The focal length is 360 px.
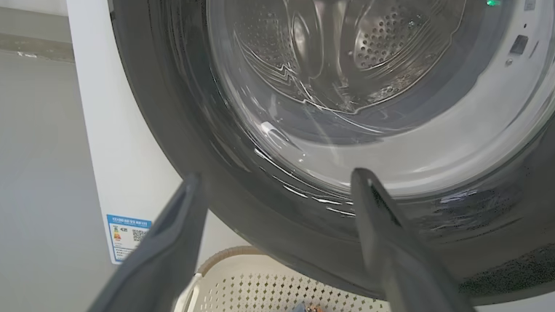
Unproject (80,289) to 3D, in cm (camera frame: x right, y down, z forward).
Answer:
(-29.3, 19.8, 56.3)

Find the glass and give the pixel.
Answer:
[393,9]

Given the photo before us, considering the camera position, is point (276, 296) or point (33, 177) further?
point (33, 177)

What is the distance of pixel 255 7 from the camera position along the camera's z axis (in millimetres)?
372

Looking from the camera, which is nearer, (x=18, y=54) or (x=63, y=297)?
(x=63, y=297)

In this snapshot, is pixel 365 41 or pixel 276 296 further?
pixel 276 296

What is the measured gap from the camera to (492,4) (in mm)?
349

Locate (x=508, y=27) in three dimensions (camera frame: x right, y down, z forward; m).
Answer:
(0.245, -0.135, 0.357)

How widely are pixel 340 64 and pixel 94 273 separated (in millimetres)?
491

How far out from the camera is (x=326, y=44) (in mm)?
403

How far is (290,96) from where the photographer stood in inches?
17.00

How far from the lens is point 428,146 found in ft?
1.433

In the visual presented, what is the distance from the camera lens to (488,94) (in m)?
0.395

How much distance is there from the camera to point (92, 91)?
40.4 cm

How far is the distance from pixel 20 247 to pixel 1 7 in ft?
3.464

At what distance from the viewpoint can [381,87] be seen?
42.7 cm

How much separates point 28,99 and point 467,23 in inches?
41.15

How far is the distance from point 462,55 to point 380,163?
6.17 inches
